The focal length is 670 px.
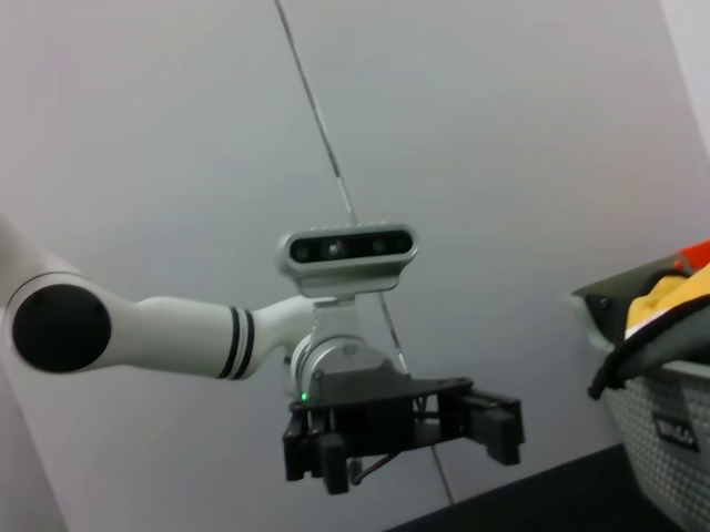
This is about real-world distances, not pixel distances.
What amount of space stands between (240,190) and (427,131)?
21.2 cm

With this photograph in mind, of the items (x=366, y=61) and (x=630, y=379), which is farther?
(x=366, y=61)

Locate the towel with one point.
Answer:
(666, 306)

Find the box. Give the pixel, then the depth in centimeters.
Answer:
[666, 442], 49.6 centimeters

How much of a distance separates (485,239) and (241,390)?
12.14 inches

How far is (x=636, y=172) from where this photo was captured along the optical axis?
2.448 ft

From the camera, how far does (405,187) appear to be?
0.726 m

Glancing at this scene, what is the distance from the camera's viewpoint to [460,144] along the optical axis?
732mm

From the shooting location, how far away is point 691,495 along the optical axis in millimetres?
480

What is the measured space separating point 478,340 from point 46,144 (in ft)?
1.635

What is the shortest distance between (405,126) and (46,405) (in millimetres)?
478

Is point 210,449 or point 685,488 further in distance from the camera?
point 210,449

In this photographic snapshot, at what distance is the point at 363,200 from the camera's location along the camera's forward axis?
2.370 feet

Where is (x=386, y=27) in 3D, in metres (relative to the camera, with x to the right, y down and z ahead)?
(0.026, -0.261, 0.730)

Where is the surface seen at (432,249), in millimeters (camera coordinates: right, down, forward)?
(75, -19, 727)

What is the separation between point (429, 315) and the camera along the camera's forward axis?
0.726m

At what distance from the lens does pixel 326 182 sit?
72.0cm

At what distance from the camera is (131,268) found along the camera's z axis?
70.6 cm
